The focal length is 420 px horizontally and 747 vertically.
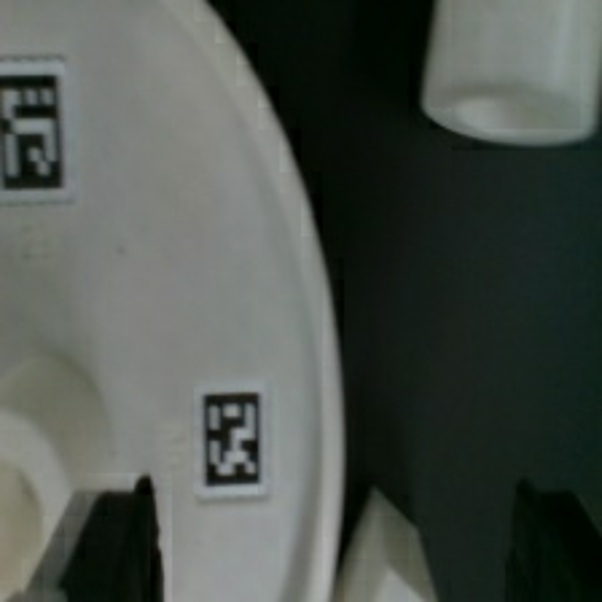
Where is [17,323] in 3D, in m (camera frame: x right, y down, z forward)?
(-0.106, 0.006, 0.157)

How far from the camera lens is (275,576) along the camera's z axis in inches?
6.94

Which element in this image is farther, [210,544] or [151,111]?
[210,544]

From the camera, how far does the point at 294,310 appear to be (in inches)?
6.29

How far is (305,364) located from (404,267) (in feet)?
0.14

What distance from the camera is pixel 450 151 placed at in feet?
0.53

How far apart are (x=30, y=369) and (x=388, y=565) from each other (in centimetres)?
14.1

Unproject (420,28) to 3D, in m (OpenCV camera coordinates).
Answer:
(0.042, -0.055, 0.155)

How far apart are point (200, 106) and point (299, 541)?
10.3 centimetres

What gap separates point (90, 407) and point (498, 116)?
161 mm

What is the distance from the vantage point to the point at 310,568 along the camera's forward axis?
0.565 ft

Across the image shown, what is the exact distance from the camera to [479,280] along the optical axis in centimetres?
16.8

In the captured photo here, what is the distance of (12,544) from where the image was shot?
0.511ft

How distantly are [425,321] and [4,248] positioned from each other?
15.8cm

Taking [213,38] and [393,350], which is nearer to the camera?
[213,38]

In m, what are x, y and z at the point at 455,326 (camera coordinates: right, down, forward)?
(0.060, 0.007, 0.169)

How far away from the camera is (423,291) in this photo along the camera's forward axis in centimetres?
16.7

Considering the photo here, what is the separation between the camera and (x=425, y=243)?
0.17 metres

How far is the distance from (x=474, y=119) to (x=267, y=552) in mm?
123

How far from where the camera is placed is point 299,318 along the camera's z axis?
160 millimetres
